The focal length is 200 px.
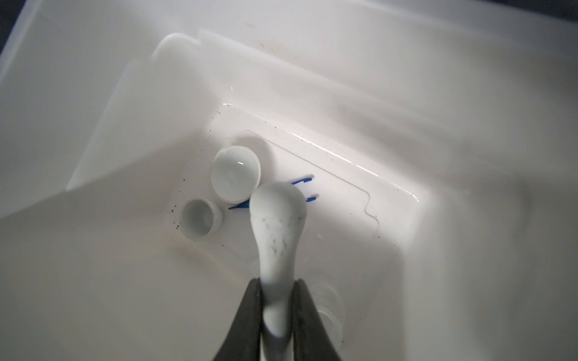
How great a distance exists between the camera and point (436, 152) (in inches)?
5.23

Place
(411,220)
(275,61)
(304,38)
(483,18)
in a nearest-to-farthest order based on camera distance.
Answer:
(483,18), (304,38), (275,61), (411,220)

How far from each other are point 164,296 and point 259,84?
0.21 meters

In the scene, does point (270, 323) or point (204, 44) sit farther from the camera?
point (204, 44)

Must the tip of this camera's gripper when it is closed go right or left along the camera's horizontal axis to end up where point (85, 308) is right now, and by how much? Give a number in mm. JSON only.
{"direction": "left", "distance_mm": 139}

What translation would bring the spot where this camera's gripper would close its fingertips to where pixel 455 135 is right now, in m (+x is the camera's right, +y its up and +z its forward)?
(0.097, 0.071, 0.015)

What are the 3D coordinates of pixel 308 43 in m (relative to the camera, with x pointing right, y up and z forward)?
(0.016, 0.066, 0.108)

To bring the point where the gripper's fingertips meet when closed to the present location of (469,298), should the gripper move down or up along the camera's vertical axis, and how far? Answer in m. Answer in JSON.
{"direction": "down", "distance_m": 0.019}

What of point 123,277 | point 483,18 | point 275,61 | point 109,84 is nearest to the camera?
point 483,18

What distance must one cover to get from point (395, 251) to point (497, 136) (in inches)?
5.96

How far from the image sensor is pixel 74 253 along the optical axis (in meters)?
0.18

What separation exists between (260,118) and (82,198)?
0.19 m

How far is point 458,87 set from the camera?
0.278 feet

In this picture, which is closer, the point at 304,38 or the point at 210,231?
the point at 304,38

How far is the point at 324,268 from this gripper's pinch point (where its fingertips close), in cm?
15.0

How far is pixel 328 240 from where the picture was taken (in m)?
0.23

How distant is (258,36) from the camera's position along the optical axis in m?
0.12

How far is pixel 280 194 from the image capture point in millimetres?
79

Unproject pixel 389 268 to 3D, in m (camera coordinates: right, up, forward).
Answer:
(0.118, -0.092, 0.214)

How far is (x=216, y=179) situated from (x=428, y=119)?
0.684 ft

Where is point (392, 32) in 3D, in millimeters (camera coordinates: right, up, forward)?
(45, 53, 79)

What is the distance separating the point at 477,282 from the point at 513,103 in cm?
10.1

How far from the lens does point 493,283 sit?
0.372ft

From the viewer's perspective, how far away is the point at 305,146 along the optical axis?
24.4cm

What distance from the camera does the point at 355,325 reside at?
216 millimetres

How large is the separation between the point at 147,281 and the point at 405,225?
0.871ft

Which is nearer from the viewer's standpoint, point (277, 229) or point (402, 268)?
point (277, 229)
